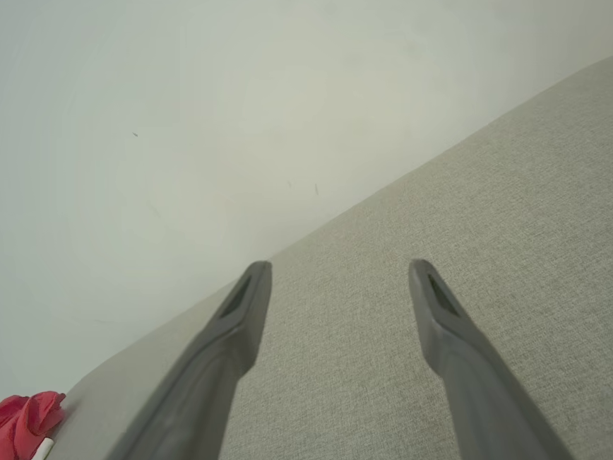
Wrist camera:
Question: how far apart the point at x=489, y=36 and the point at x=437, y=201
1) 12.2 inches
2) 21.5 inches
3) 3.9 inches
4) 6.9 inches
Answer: 1

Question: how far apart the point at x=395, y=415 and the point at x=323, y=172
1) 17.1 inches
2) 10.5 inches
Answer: 1

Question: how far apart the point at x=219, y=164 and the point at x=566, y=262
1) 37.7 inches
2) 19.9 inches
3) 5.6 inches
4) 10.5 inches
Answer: 2

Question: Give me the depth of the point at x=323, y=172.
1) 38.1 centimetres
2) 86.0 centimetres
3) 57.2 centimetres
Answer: 3

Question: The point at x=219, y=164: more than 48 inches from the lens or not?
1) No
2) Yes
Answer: 1

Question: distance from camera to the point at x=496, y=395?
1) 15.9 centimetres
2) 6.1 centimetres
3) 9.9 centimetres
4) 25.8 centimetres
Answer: 2

